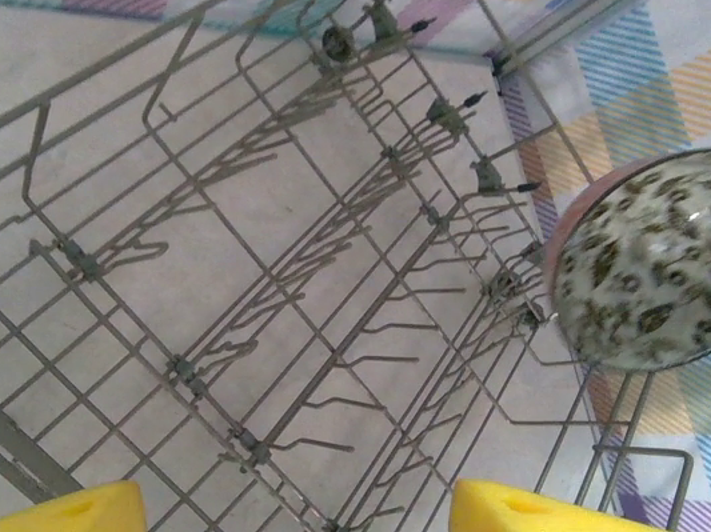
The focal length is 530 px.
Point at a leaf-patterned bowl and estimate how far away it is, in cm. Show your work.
Position in the image: (636, 248)
Endpoints: (636, 163), (636, 370)
Apparent size = 370 − 163 = 207 px
Real size ≈ 10.6 cm
Distance = focal length × real size / apparent size = 530 × 10.6 / 207 = 27.1 cm
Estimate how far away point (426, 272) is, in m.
0.553
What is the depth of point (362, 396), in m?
0.491
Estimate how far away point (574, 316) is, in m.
0.282
